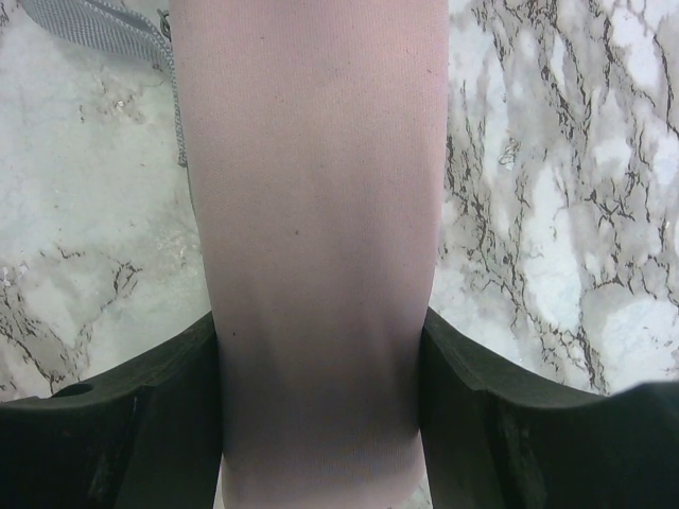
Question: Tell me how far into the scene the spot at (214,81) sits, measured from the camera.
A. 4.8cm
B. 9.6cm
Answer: B.

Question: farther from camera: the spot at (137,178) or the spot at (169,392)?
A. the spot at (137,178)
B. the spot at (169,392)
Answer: A.

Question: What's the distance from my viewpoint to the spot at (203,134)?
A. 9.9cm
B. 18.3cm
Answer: A.

